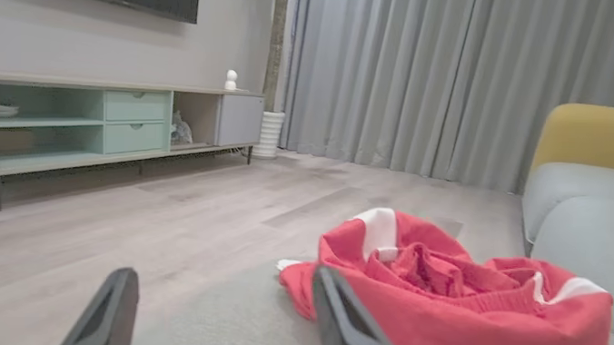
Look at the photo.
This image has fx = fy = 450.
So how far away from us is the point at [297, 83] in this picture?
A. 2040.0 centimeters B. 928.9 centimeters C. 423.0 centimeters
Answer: C
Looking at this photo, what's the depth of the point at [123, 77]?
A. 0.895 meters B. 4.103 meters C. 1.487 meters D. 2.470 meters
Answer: D
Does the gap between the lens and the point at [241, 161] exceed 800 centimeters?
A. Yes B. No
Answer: B
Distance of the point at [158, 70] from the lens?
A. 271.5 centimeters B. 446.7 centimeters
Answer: A
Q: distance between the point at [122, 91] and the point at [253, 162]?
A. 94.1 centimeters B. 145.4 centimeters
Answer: B
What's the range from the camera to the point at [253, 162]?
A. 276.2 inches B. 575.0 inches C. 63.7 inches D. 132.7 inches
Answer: D
